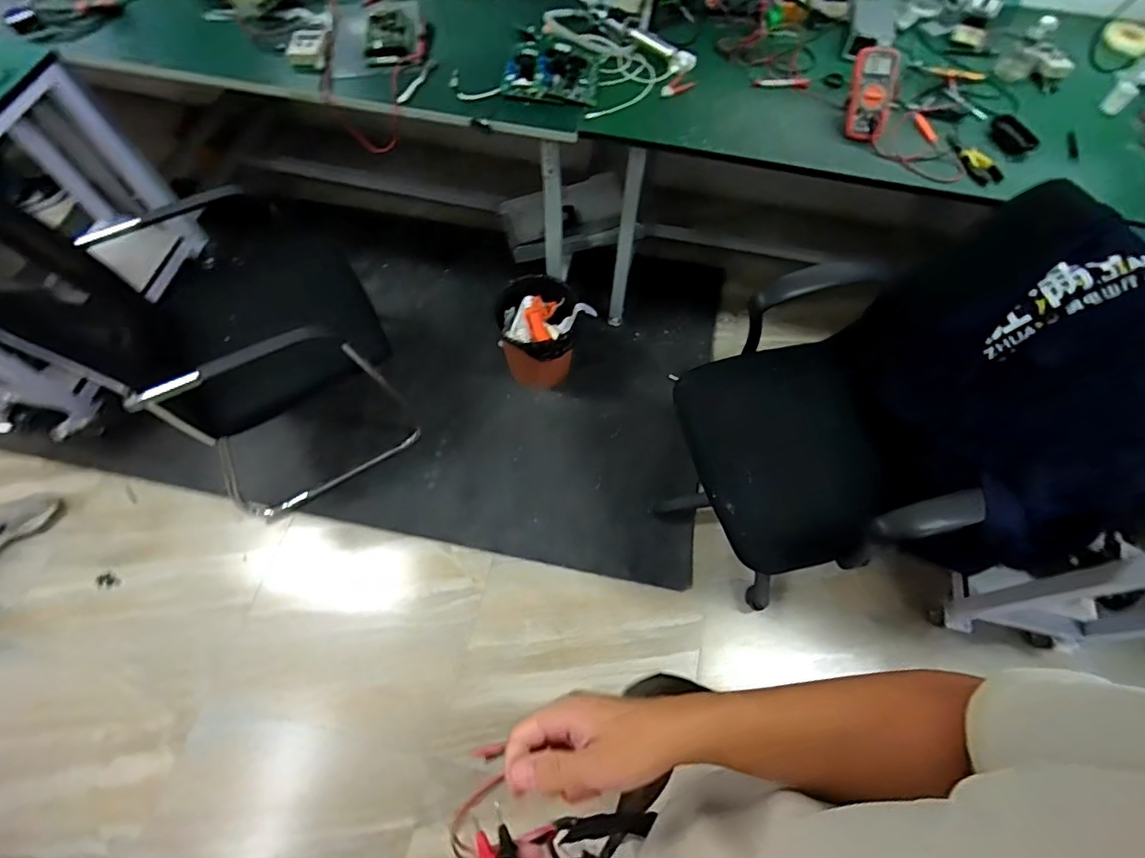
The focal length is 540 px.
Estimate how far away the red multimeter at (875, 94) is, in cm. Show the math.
Edge pixels: (880, 45), (861, 143)
Actual span ≈ 21.3 cm
Span in the image = sqrt((880 - 861)^2 + (143 - 45)^2) = 100 px
Distance = focal length * actual span / span in the image = 540 * 21.3 / 100 = 115.0 cm
